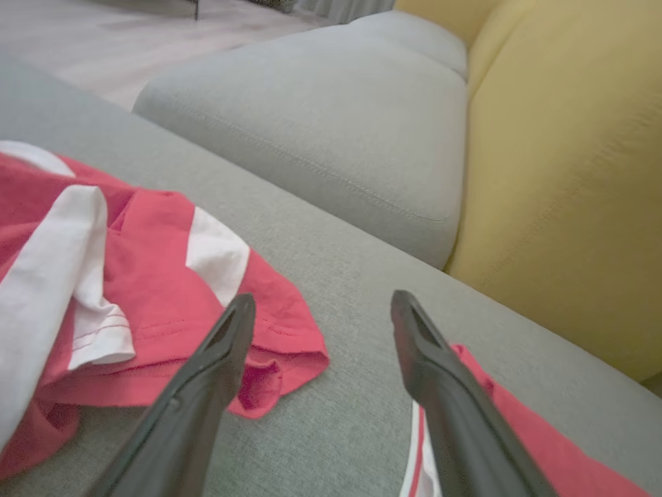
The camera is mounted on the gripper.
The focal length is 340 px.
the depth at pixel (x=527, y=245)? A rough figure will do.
Looks like 43 cm.
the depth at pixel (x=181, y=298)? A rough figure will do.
Looks like 15 cm.
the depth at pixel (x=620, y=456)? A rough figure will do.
Looks like 25 cm.
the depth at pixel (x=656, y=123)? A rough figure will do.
Looks like 32 cm.
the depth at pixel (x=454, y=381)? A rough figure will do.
Looks like 7 cm.
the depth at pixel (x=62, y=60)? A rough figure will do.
Looks like 118 cm.
